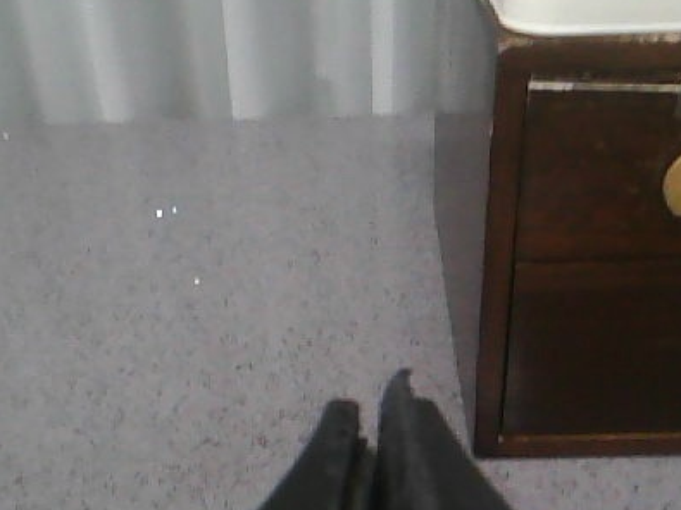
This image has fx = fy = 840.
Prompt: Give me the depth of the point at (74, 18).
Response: 29.3 in

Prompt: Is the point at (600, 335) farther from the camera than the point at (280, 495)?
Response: Yes

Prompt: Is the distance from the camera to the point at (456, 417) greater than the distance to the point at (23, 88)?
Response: No

